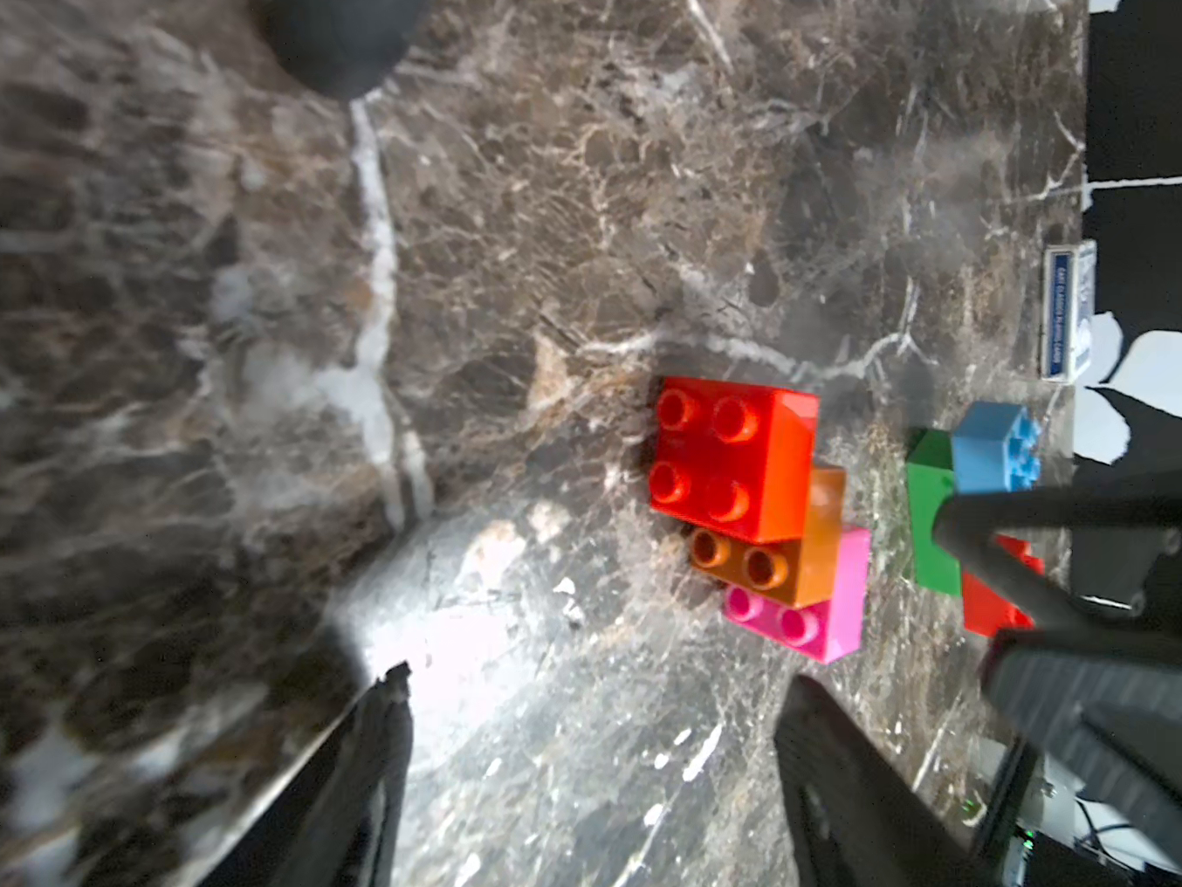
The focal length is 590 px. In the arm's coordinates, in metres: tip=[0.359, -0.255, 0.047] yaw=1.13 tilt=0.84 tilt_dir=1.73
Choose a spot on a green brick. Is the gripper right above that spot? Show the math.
Green brick: at (932, 457)
Where the gripper would land: (482, 636)
Gap right in the picture: about 0.229 m
Gap up in the picture: about 0.009 m
Picture right, in the arm's axes = (cos(yaw), sin(yaw)) = (cos(1.13), sin(1.13)) = (0.427, 0.904)
Picture up, in the arm's axes = (-sin(yaw), cos(yaw)) = (-0.904, 0.427)
Move = gap right * picture right + gap up * picture up = 0.229 * (0.427, 0.904) + 0.009 * (-0.904, 0.427) = (0.090, 0.211) m
Target = tip + move = (0.359, -0.255) + (0.090, 0.211) = (0.449, -0.044) m
Length of the move = sqrt(0.090^2 + 0.211^2) = 0.229 m
Lined up (within 0.02 m)? 0.229 >= 0.02, so no
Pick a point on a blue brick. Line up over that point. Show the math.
Blue brick: at (996, 464)
Where the gripper would land: (482, 636)
Gap right in the picture: about 0.219 m
Gap up in the picture: about 0.010 m
Picture right, in the arm's axes = (cos(yaw), sin(yaw)) = (cos(1.13), sin(1.13)) = (0.427, 0.904)
Picture up, in the arm's axes = (-sin(yaw), cos(yaw)) = (-0.904, 0.427)
Move = gap right * picture right + gap up * picture up = 0.219 * (0.427, 0.904) + 0.010 * (-0.904, 0.427) = (0.084, 0.202) m
Target = tip + move = (0.359, -0.255) + (0.084, 0.202) = (0.443, -0.053) m
Length of the move = sqrt(0.084^2 + 0.202^2) = 0.219 m
Already lined up (within 0.02 m)? 0.219 >= 0.02, so no
